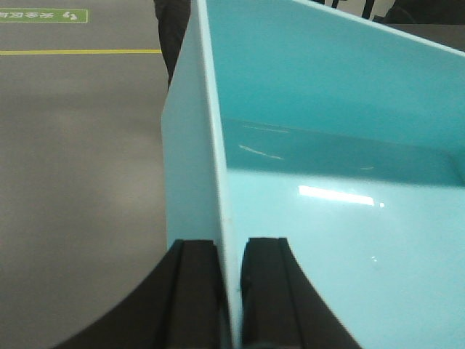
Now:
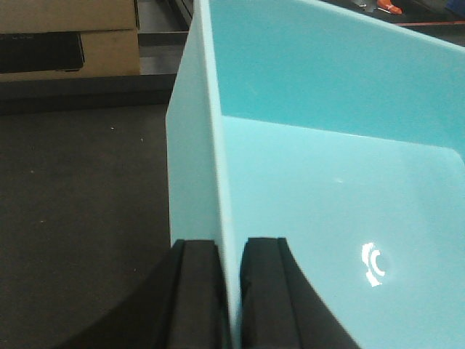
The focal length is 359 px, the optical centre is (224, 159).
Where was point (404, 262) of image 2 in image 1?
[396, 260]
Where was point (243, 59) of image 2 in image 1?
[236, 56]
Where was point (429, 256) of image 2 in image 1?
[420, 253]
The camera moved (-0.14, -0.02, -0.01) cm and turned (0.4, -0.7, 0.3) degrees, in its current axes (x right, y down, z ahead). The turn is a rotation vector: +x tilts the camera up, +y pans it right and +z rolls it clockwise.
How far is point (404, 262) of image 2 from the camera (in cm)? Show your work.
In image 1: (396, 260)
Lens distortion: small
With the camera's turn undone = (396, 260) rotated by (-0.4, 0.7, -0.3) degrees = (402, 262)
Shift in x = 402 - 404 = -2 px, too small to triangulate
Depth by eye: about 25.8 cm
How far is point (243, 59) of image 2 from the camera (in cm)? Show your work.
In image 1: (236, 56)
Lens distortion: small
With the camera's turn undone = (236, 56) rotated by (-0.4, 0.7, -0.3) degrees = (240, 59)
Shift in x = 240 - 243 = -3 px, too small to triangulate
Depth by eye: about 21.2 cm
